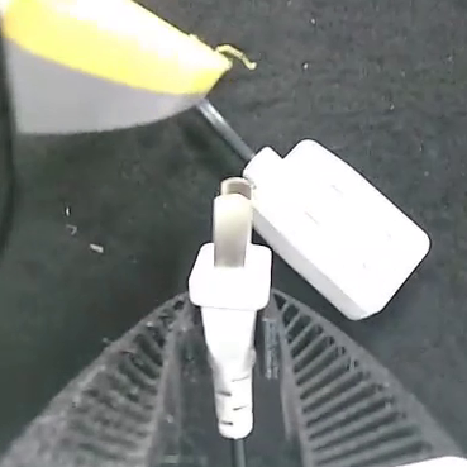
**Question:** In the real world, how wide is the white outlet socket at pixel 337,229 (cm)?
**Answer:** Maybe 3.2 centimeters.

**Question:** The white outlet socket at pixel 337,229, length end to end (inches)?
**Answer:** I'd say 2.1 inches.

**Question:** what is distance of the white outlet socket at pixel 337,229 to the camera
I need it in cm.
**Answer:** Somewhere near 15.8 centimeters.

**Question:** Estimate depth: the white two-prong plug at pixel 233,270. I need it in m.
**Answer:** Somewhere near 0.114 meters.

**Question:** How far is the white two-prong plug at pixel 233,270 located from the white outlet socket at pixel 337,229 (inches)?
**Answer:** That's roughly 2.0 inches.

